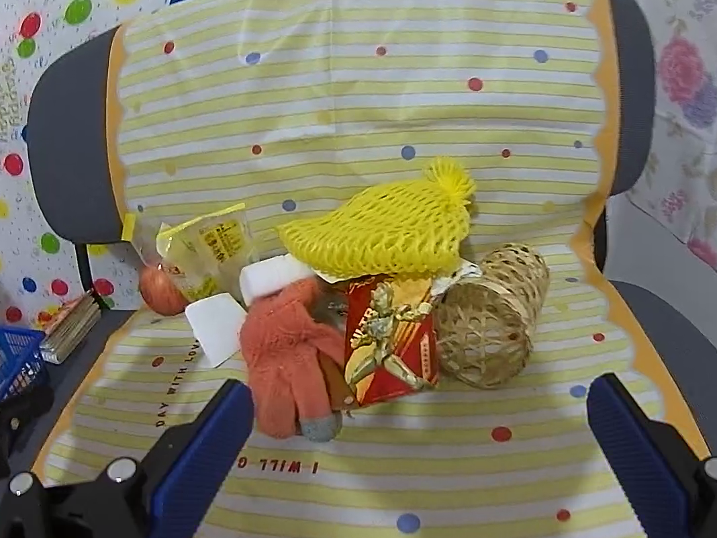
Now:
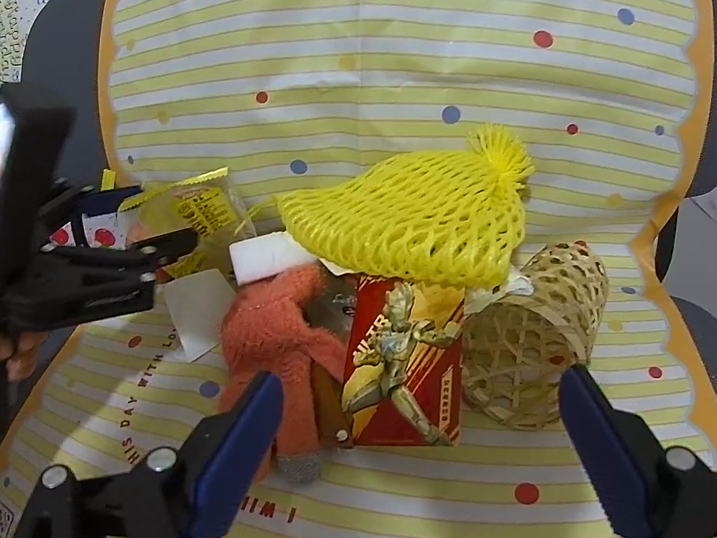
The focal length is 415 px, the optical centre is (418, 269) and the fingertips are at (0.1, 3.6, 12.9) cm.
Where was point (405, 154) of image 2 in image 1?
[375, 186]
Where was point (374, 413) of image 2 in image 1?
[372, 379]
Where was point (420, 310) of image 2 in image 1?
[399, 299]
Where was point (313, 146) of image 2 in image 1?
[301, 187]
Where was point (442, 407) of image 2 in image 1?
[423, 363]
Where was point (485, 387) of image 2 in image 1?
[456, 359]
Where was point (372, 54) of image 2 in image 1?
[343, 110]
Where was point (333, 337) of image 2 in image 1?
[333, 329]
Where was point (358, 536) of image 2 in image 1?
[372, 478]
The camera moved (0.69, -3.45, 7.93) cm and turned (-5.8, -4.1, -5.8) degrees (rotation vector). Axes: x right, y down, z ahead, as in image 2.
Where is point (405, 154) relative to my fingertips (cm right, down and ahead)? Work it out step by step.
Same point in image 1: (375, 186)
Lens distortion: too large to triangulate
Estimated depth ~ 33.0 cm
Right of the camera ~ -1.0 cm
Down from the camera ~ -9.4 cm
From the fingertips = (right, down, depth) - fingertips = (-1.0, -9.4, 33.0) - (0.1, 3.6, 12.9) = (-1.1, -13.0, 20.1) cm
Would the fingertips close on that exact spot? no
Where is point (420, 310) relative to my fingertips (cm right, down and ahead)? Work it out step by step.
Same point in image 1: (399, 299)
Lens distortion: small
Corrected for the turn = (399, 299) rotated by (5.8, 4.1, 5.8) degrees = (428, 256)
Shift in y = 256 - 310 = -54 px
Pixels from centre = 256 - 269 = -13 px
Depth = (focal length * move down - pixels from centre * move ahead) / shift = (415 * (-3.45) - (-13) * 7.93) / (-54) = (-1431.75 - (-103.09)) / (-54) = -1328.66 / (-54) = 24.6 cm
Right of the camera = (x - centre x) * depth / focal length = (420 - 418) * 24.6 / 415 = 0.1 cm
Down from the camera = (y - centre y) * depth / focal length = (310 - 269) * 24.6 / 415 = 2.4 cm
From the fingertips = (right, down, depth) - fingertips = (0.1, 2.4, 24.6) - (0.1, 3.6, 12.9) = (0.0, -1.2, 11.7) cm
Would the fingertips close on that exact spot? no
